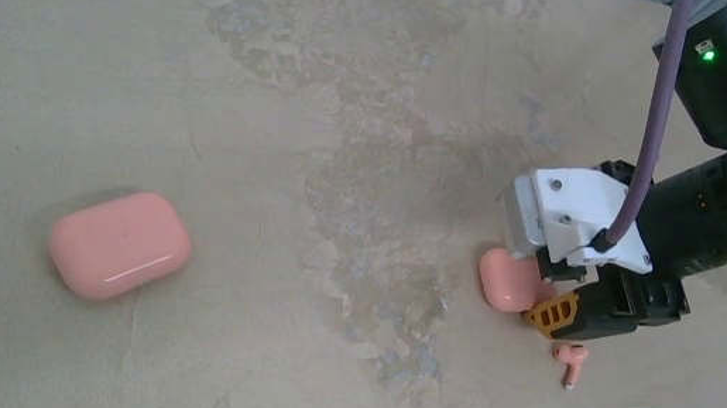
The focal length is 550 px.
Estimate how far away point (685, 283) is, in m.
0.502
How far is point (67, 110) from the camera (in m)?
0.299
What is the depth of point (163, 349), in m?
0.270
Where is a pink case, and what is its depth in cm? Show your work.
Pixel: (112, 246)
Edge pixels: (102, 204), (136, 286)
Size in the image = √((136 - 102)² + (286 - 204)²) = 89 px
True size ≈ 4.4 cm
Distance = focal length · true size / size in the image = 550 · 4.4 / 89 = 27.2 cm
